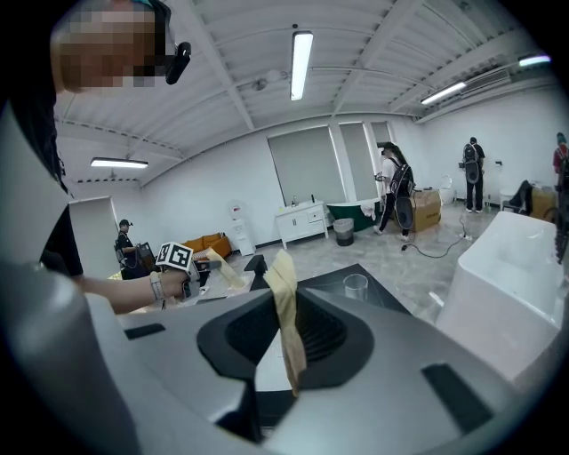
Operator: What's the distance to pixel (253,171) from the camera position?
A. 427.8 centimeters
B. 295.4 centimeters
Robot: B
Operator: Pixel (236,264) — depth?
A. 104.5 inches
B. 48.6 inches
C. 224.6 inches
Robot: A
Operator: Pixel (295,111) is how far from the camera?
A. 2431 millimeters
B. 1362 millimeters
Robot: A
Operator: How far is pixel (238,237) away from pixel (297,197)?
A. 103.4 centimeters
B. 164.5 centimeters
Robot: B
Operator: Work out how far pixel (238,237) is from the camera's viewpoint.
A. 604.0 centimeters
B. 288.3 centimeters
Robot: B
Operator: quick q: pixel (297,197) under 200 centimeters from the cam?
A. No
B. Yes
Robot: A
